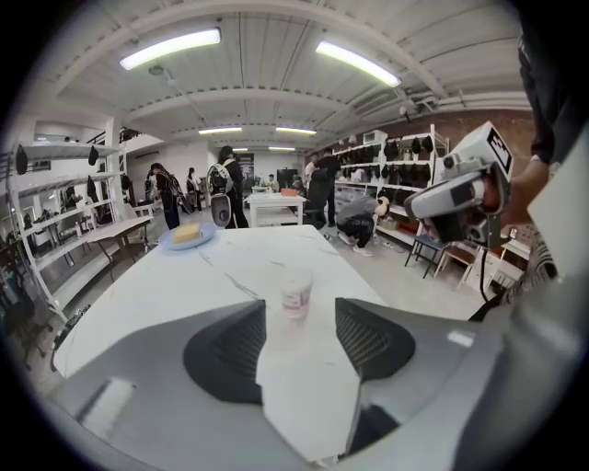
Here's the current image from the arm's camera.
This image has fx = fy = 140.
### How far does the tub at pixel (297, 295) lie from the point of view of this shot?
7.7 inches

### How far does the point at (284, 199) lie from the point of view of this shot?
56.6 inches

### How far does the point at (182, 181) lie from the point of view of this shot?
167.8 inches

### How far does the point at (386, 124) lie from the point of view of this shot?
94.3 inches

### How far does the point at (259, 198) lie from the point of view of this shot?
58.4 inches

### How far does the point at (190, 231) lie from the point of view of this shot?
18.0 inches

